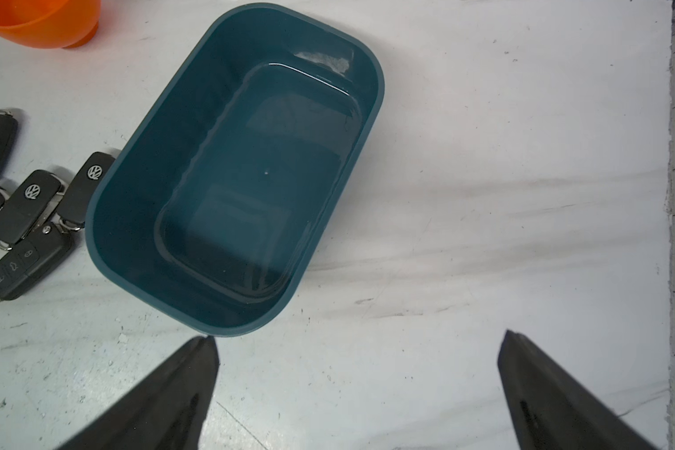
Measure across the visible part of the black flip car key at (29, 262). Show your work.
Actual size ≈ 3.7 cm
Opposite edges: (14, 245), (42, 278)
Size in pixels = sqrt((42 - 14)^2 + (278 - 245)^2) = 43 px
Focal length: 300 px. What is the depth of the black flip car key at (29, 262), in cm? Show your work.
Distance = focal length * actual size / size in pixels = 300 * 3.7 / 43 = 25.8 cm
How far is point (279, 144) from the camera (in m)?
0.305
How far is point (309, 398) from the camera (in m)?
0.248
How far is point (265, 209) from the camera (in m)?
0.286
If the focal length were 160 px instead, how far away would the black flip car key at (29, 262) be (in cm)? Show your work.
Distance = focal length * actual size / size in pixels = 160 * 3.7 / 43 = 13.8 cm
